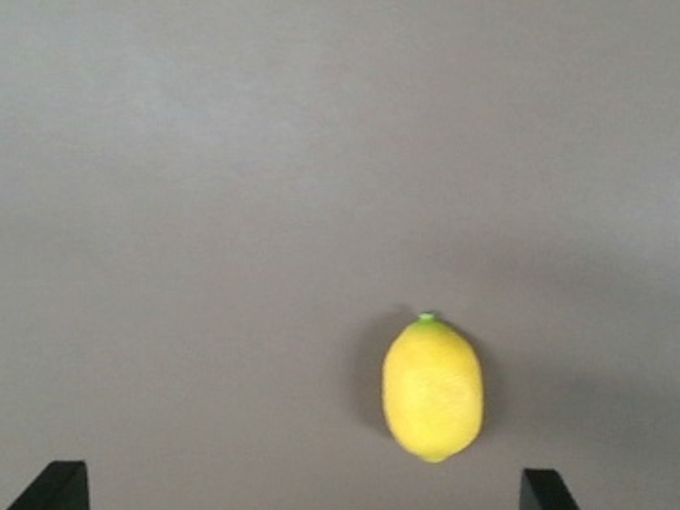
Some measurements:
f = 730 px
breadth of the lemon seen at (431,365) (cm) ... 6
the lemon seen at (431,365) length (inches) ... 4
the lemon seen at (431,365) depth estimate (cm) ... 45
